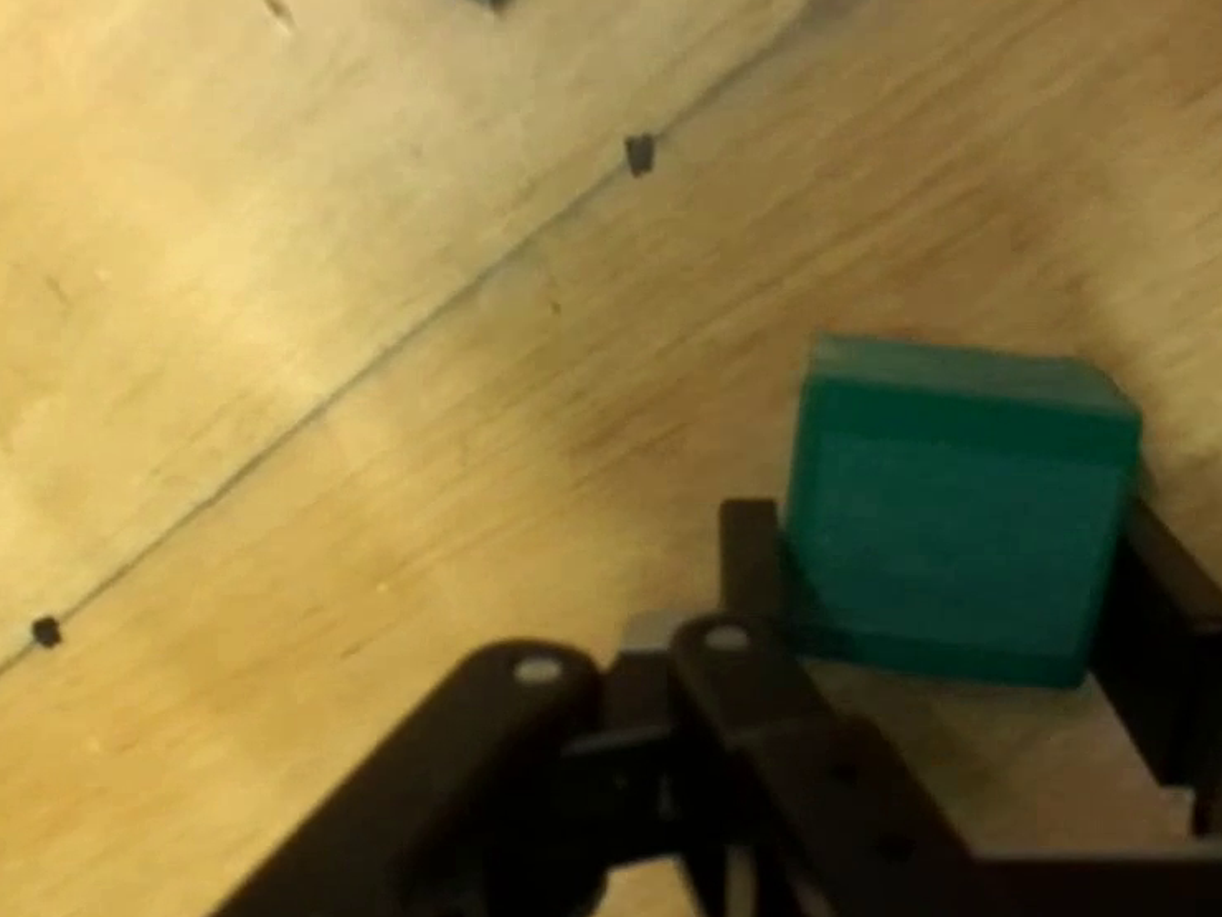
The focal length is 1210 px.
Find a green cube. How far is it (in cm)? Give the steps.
Position in the image: (958, 516)
Endpoints: (788, 493), (1121, 532)
Size in pixels = sqrt((1121 - 788)^2 + (532 - 493)^2) = 335 px
Real size ≈ 4.1 cm
Distance from the camera = focal length * real size / size in pixels = 1210 * 4.1 / 335 = 14.8 cm
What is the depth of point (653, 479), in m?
0.214
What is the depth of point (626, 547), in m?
0.217
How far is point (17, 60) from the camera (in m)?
0.215
